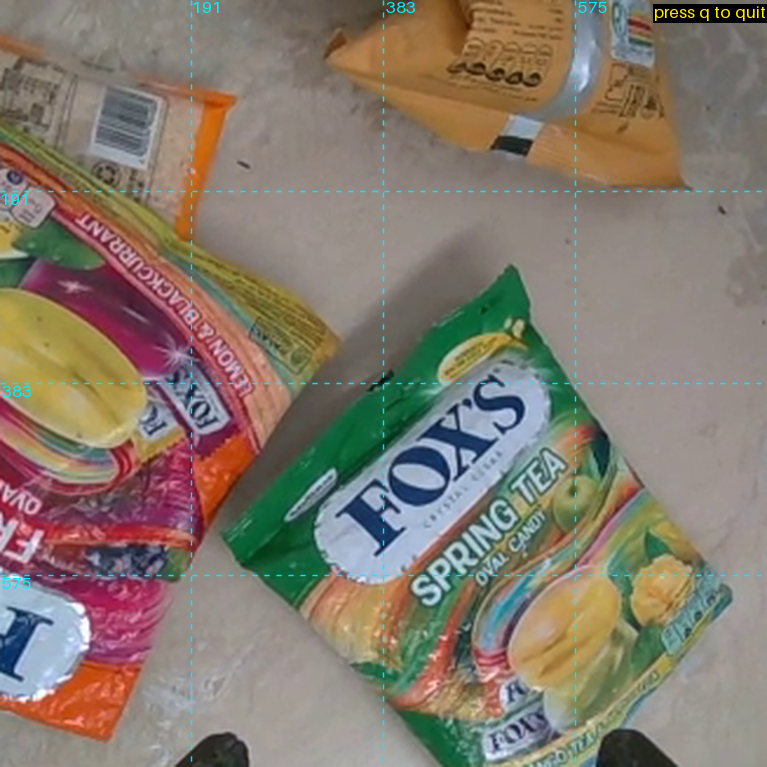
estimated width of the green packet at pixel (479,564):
0.147m
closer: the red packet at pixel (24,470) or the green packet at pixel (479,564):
the red packet
